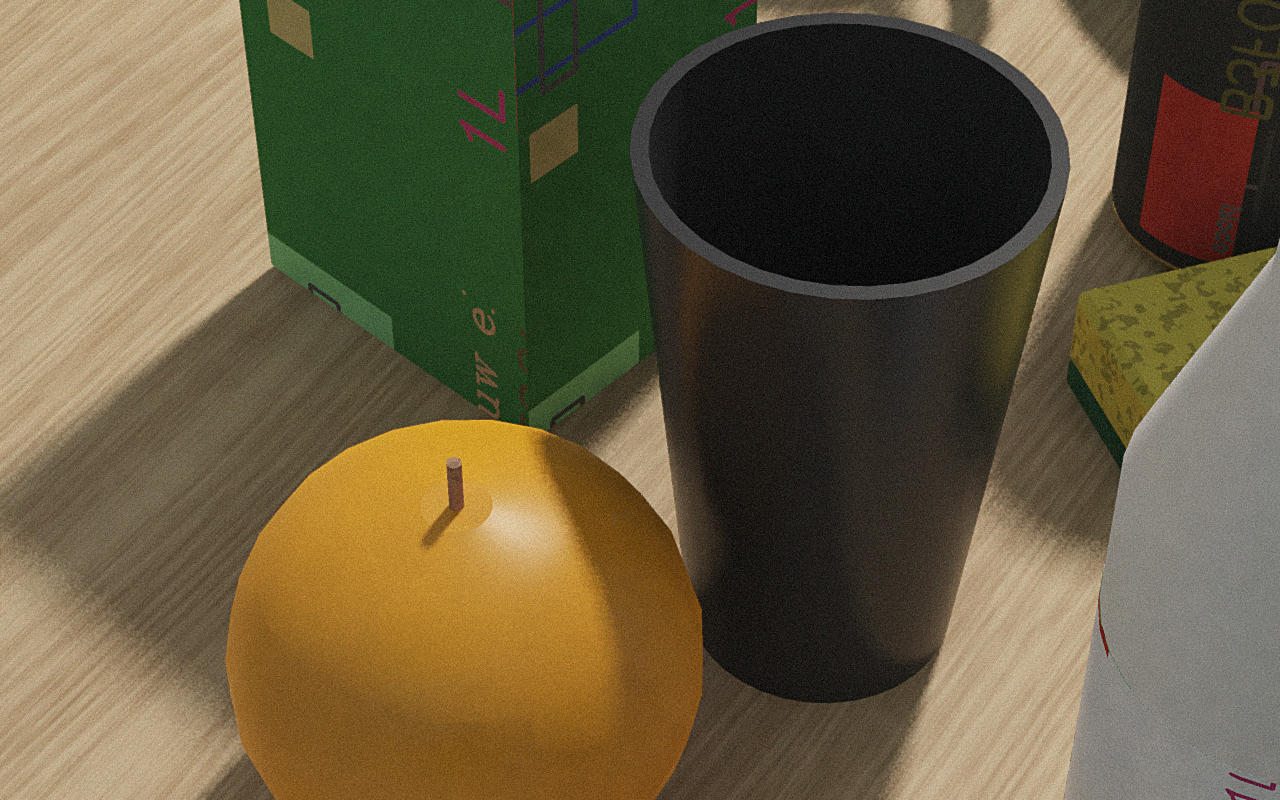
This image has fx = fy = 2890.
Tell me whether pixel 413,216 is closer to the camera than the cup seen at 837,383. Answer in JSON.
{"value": false}

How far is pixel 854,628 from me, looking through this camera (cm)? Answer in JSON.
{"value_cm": 51.8}

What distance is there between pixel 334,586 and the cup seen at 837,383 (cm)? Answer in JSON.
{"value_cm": 8.7}

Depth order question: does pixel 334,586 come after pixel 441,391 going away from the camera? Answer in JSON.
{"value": false}

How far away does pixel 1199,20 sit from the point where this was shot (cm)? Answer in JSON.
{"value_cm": 57.0}

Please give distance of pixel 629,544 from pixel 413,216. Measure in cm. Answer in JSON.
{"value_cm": 11.6}

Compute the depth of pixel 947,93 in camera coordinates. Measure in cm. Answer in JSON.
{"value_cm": 49.8}

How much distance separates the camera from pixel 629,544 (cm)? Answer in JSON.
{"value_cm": 47.6}

